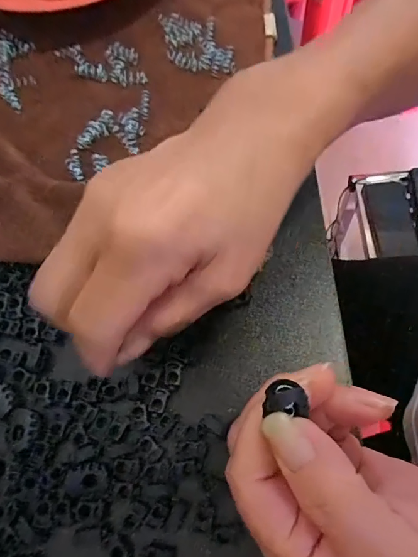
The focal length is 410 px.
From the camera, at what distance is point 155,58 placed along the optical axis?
31.5 centimetres

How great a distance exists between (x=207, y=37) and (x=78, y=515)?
0.315m

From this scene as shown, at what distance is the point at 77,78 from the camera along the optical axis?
314mm

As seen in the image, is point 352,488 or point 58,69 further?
point 58,69

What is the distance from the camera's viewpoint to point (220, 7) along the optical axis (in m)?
0.331

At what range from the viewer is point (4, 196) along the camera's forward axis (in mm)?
270

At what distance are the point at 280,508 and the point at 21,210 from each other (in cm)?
22.0

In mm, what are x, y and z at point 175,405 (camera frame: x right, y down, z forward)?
(-17, 69, 217)

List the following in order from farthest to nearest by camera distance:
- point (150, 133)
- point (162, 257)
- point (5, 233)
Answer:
point (150, 133)
point (5, 233)
point (162, 257)

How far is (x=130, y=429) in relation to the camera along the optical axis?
215 mm

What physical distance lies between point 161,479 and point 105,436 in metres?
0.037

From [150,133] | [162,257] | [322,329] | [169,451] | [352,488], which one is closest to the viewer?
[352,488]

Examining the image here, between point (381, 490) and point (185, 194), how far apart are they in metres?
0.142

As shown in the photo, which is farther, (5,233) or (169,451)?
(5,233)

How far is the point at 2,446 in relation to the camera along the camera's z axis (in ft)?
0.717

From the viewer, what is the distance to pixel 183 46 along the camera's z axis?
0.315m

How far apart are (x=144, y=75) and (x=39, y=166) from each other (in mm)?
95

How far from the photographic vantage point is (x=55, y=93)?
12.30 inches

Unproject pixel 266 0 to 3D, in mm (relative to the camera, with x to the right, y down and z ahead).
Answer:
(45, -203, 329)

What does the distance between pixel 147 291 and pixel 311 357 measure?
11.5cm

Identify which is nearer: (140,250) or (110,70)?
(140,250)

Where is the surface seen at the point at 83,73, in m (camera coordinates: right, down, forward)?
(-0.084, -0.138, 0.314)

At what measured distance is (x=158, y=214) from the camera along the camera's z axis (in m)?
0.153
